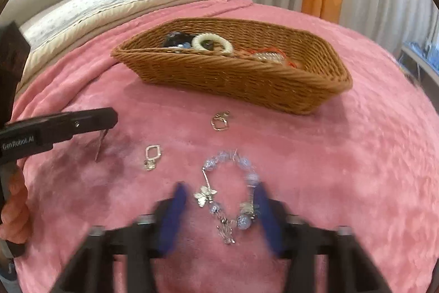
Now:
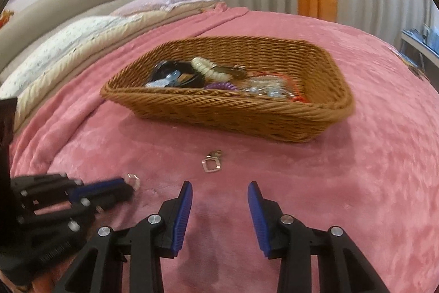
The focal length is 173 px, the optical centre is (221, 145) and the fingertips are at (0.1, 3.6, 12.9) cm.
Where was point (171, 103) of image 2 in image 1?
[183, 63]
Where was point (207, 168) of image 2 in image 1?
[215, 126]
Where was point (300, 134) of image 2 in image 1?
[303, 103]
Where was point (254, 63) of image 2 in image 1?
[259, 46]
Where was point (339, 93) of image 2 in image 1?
[338, 73]
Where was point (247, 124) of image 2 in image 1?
[254, 90]
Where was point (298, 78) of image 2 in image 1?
[300, 63]
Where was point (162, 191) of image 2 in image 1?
[168, 145]
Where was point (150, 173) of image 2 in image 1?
[156, 128]
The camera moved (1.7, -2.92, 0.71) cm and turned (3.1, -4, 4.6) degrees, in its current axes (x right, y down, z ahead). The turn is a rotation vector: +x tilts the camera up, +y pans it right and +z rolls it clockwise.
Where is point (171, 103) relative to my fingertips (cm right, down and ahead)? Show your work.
Same point in image 1: (183, 63)
Lens distortion: too large to triangulate
Estimated depth ≈ 13.9 cm
Right of the camera ≈ -4.2 cm
Down from the camera ≈ -3.5 cm
Offset = (right, down, depth) − fingertips = (-4.2, -3.5, 13.9) − (0.1, 3.6, 12.9) = (-4.3, -7.1, 1.0) cm
Would closing now pinch that exact spot? no
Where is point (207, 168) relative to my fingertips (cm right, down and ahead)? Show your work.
Same point in image 1: (215, 126)
Lens distortion: small
Corrected for the turn = (215, 126) rotated by (-3.1, 4, -4.6) degrees = (226, 135)
Shift in y = 135 − 168 = -33 px
Pixels from centre = 135 − 145 = -10 px
Depth = (focal length × move down − pixels from centre × move ahead) / shift = (173 × (-2.92) − (-10) × 0.71) / (-33) = (-505.16 − (-7.1)) / (-33) = -498.06 / (-33) = 15.1 cm
Right of the camera = (x − centre x) × depth / focal length = (207 − 221) × 15.1 / 173 = -1.2 cm
Down from the camera = (y − centre y) × depth / focal length = (168 − 145) × 15.1 / 173 = 2.0 cm
Offset = (right, down, depth) − fingertips = (-1.2, 2.0, 15.1) − (0.1, 3.6, 12.9) = (-1.3, -1.6, 2.2) cm
Would closing now pinch that exact spot? no
